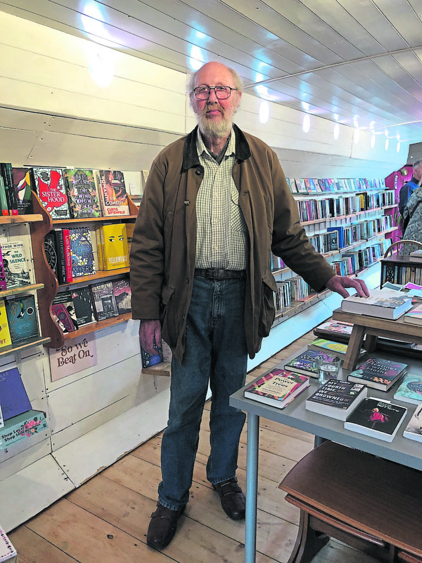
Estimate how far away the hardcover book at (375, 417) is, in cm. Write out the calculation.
Edges: (353, 411), (400, 426)
Real size ≈ 13.7 cm
Size in pixels = √((400 - 353)² + (426 - 411)²) = 49 px
Focal length ≈ 430 px
Depth = focal length × real size / size in pixels = 430 × 13.7 / 49 = 120.2 cm
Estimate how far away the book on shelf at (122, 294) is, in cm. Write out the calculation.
Edges: (120, 280), (125, 313)
Real size ≈ 20.7 cm
Size in pixels = √((125 - 120)² + (313 - 280)²) = 33 px
Depth = focal length × real size / size in pixels = 430 × 20.7 / 33 = 269.7 cm
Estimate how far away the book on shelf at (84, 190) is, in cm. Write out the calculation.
Edges: (78, 168), (86, 218)
Real size ≈ 26.8 cm
Size in pixels = √((86 - 78)² + (218 - 168)²) = 51 px
Depth = focal length × real size / size in pixels = 430 × 26.8 / 51 = 226.0 cm
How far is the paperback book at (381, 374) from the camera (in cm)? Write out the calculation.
Edges: (347, 378), (407, 365)
Real size ≈ 21.3 cm
Size in pixels = √((407 - 347)² + (378 - 365)²) = 61 px
Depth = focal length × real size / size in pixels = 430 × 21.3 / 61 = 150.1 cm
